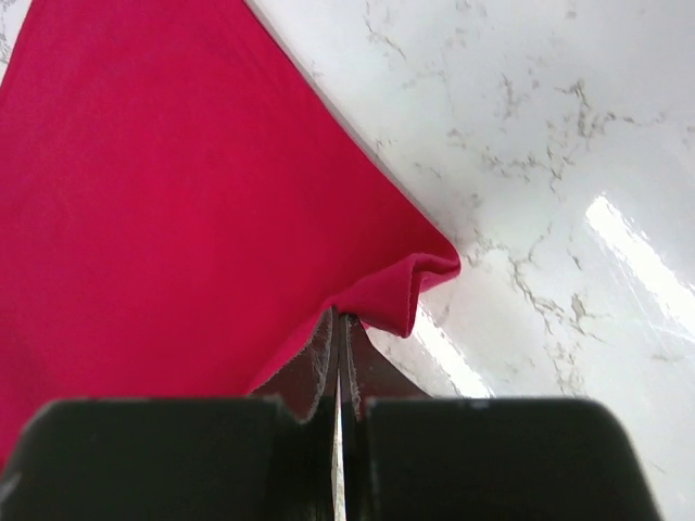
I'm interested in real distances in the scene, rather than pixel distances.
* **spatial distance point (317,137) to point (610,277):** 6.4 in.
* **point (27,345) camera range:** 16.4 in.
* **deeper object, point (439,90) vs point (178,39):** Point (178,39).
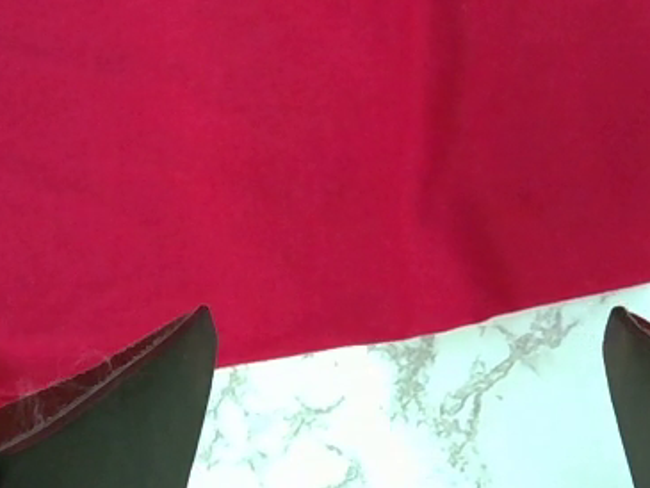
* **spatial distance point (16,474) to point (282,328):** 7.6 in.
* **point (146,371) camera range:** 4.6 in.
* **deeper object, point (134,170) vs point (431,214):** Point (134,170).
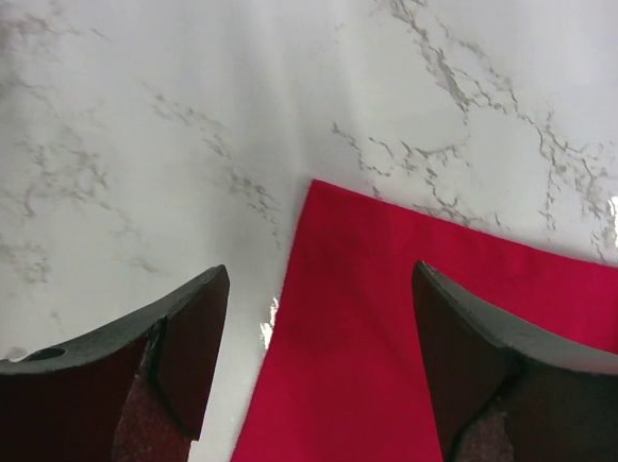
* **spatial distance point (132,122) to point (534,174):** 6.8 in.
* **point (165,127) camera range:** 7.1 in.
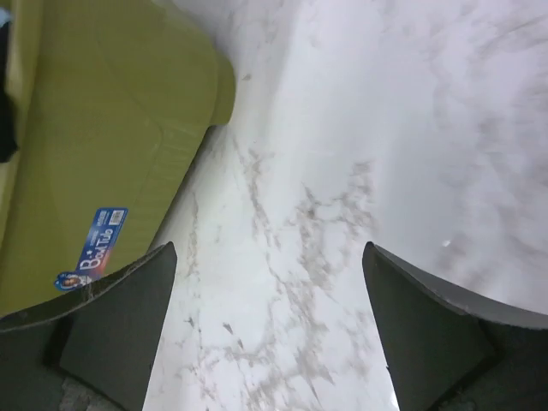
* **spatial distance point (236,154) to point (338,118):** 4.4 in.
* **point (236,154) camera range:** 12.2 in.
